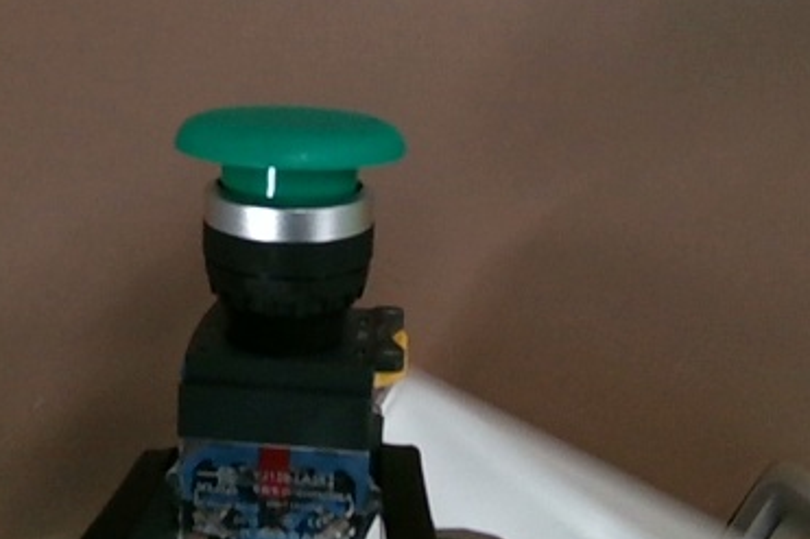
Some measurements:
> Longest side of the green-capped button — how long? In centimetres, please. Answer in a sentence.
Measured along its longest side, the green-capped button is about 3.5 cm.
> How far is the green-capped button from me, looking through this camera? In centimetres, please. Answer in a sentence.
The green-capped button has a depth from the camera of 13.6 cm.
